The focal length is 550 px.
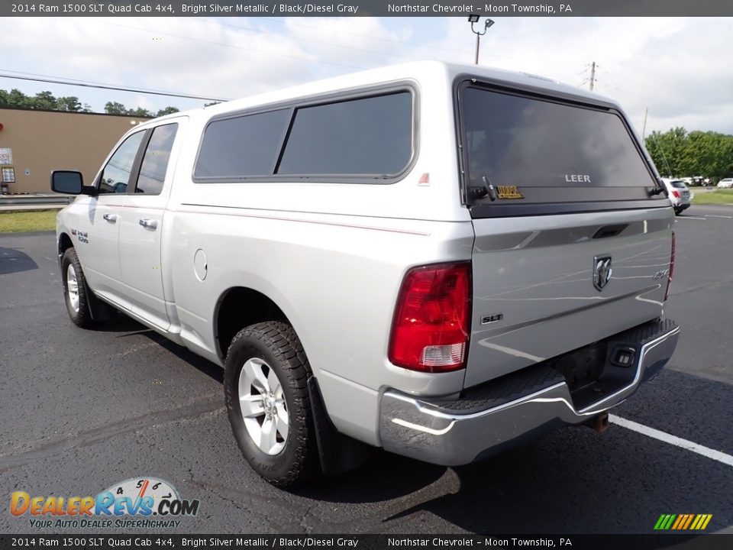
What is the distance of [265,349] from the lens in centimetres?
273

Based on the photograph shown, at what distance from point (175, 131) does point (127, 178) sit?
77 cm

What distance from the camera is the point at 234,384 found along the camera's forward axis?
3119 mm

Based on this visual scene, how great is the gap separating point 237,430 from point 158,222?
61.6 inches

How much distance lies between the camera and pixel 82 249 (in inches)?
205

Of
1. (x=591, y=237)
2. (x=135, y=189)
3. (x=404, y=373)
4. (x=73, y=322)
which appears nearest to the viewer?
(x=404, y=373)

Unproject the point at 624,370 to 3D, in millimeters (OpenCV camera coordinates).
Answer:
(1365, 508, 2895)

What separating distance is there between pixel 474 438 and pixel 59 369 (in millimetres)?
3865

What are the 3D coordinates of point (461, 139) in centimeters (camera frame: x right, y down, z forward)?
(39, -56, 225)

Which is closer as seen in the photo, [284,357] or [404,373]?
[404,373]

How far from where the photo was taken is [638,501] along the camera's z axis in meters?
2.84

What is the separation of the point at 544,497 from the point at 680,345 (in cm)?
339

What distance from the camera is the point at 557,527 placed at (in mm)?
2629

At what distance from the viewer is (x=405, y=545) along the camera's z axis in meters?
2.51

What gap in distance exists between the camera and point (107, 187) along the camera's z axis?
4.83m

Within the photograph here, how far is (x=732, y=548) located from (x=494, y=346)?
1.51 metres

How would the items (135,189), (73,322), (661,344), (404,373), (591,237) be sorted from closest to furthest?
(404,373)
(591,237)
(661,344)
(135,189)
(73,322)

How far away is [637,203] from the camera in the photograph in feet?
9.88

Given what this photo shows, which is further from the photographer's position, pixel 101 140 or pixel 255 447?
pixel 101 140

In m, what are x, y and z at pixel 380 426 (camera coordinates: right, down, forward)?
(0.06, 0.63, 2.25)

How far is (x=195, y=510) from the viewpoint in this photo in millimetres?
2738

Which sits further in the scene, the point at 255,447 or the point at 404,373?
the point at 255,447

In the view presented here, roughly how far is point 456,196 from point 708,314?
19.6 ft
